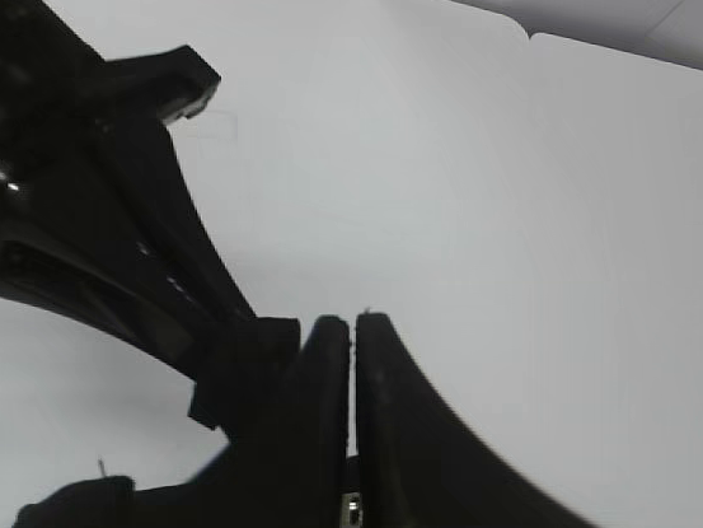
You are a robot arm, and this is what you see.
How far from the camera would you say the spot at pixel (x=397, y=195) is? Along the camera's viewing axis, the spot at pixel (x=397, y=195) is 42.1 centimeters out.
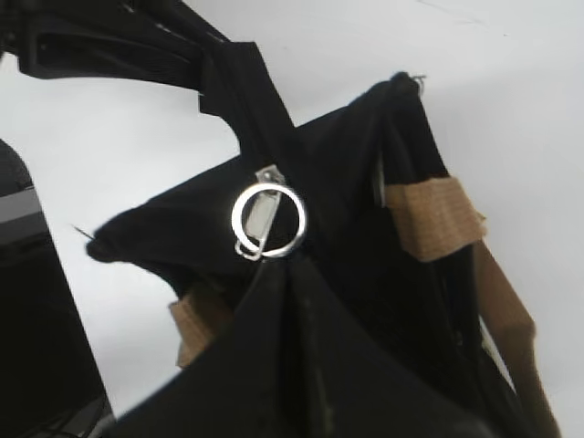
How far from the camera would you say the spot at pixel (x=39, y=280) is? Along the camera's viewing axis, the spot at pixel (x=39, y=280) is 60.7 centimeters out.
